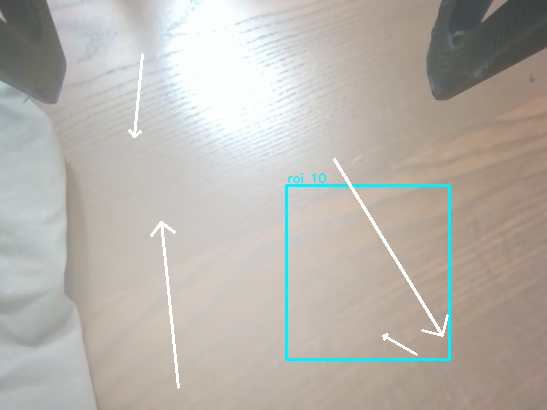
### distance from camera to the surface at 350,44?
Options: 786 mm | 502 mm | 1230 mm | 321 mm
321 mm

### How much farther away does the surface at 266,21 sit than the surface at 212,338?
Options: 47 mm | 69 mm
69 mm

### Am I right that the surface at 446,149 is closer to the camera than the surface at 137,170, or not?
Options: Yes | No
No

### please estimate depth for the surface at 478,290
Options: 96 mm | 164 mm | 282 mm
282 mm

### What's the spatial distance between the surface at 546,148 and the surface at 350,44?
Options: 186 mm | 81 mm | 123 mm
186 mm

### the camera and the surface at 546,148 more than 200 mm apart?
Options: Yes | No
Yes

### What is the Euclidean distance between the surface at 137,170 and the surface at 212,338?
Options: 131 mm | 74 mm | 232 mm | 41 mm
131 mm

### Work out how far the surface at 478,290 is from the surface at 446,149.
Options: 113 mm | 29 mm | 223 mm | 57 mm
113 mm

